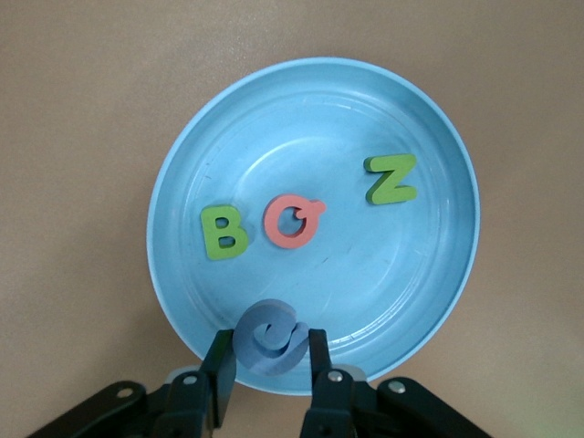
Of the two, the spot at pixel (66, 141) and the spot at pixel (490, 337), the one nearest the camera is the spot at pixel (66, 141).
Of the two, the spot at pixel (88, 203) and the spot at pixel (494, 89), the one nearest the camera is the spot at pixel (88, 203).
Of the two, the spot at pixel (552, 54) and the spot at pixel (192, 286), the one nearest the camera is the spot at pixel (192, 286).
Looking through the camera, the spot at pixel (102, 338) is about 21 centimetres away.
